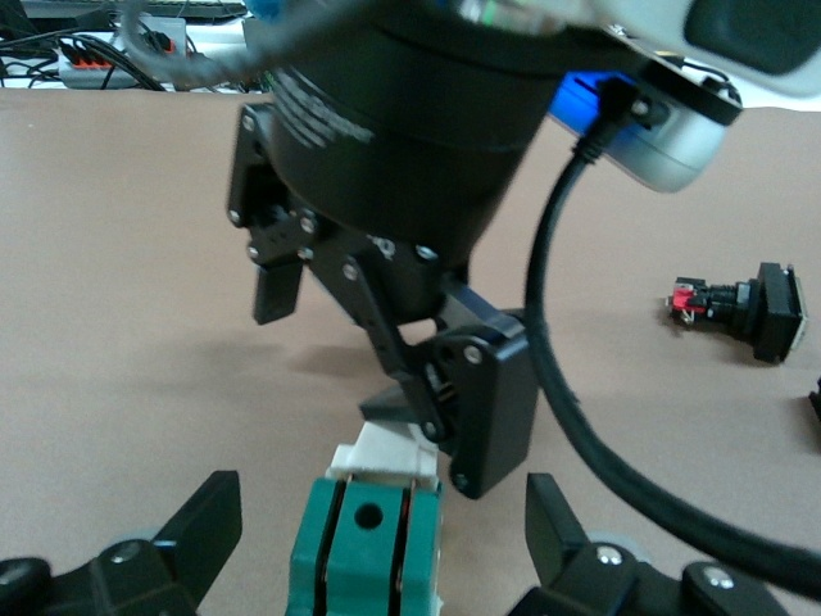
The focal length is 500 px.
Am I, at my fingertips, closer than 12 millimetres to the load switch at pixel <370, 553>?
no
